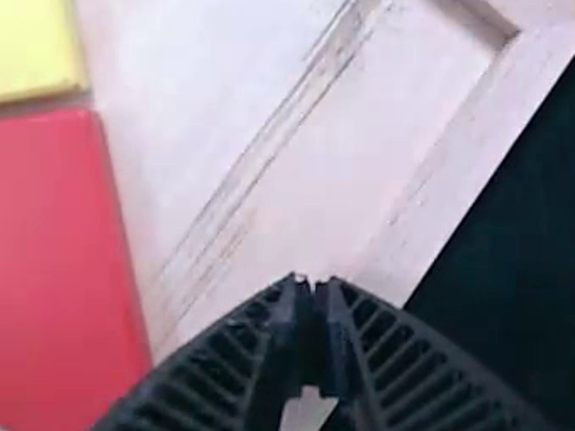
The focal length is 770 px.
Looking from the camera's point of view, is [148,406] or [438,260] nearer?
[148,406]

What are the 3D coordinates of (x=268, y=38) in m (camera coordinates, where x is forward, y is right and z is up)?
(0.135, -0.003, 0.031)

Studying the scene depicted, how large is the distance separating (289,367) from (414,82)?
54 millimetres

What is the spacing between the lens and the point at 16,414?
0.13 metres

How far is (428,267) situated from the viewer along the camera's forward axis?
0.13 m

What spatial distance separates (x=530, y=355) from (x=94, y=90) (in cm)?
9.0

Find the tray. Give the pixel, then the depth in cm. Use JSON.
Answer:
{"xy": [348, 55], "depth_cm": 13.4}

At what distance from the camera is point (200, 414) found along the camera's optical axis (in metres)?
0.10

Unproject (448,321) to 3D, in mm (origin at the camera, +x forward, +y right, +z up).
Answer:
(136, 29, -19)

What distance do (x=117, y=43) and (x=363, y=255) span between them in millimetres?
56

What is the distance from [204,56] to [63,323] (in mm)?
50

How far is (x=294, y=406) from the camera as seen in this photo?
13.5cm

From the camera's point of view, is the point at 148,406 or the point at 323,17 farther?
the point at 323,17

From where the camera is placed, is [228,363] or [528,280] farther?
[528,280]

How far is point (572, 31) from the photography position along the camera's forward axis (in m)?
0.13

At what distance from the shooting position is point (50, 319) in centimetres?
13.0

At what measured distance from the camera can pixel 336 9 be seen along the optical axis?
0.13 m

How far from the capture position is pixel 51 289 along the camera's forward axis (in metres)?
0.13
